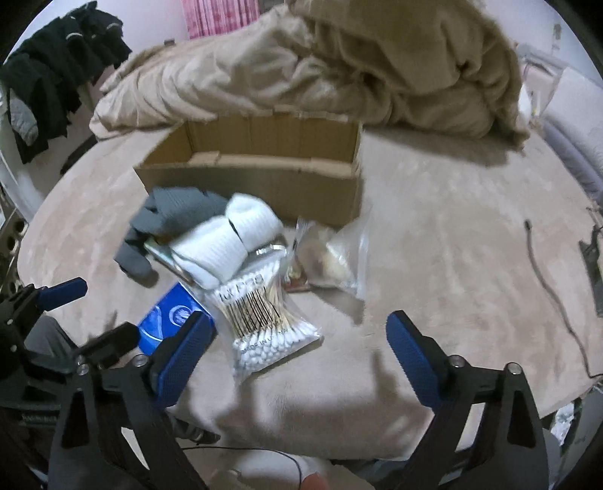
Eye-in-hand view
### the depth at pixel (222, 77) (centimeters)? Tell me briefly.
33 cm, roughly.

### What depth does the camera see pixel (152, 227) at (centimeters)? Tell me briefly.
18 cm, roughly.

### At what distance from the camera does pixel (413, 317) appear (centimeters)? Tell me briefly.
Roughly 17 cm.

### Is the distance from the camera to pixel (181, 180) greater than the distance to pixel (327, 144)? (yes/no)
No

